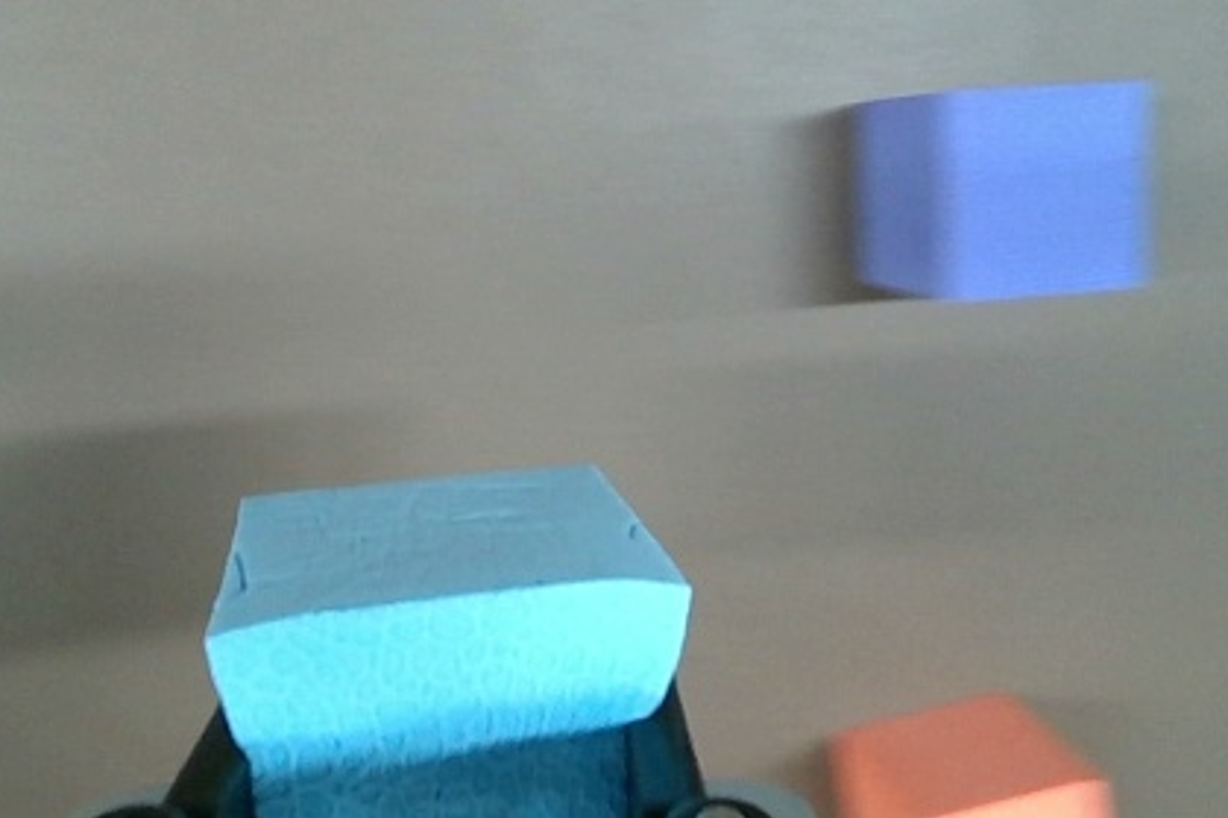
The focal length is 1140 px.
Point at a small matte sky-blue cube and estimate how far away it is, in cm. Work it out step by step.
Location: (995, 192)
Opposite edges: (1001, 88), (1006, 296)
Size in the image = √((1006 − 1001)² + (296 − 88)²) = 208 px
True size ≈ 5.7 cm
Depth = focal length × true size ÷ size in the image = 1140 × 5.7 ÷ 208 = 31.2 cm
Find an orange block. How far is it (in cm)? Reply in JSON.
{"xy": [980, 763], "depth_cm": 38.0}
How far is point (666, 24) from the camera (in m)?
0.35
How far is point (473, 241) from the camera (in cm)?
35.5
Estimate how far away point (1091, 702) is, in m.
0.41
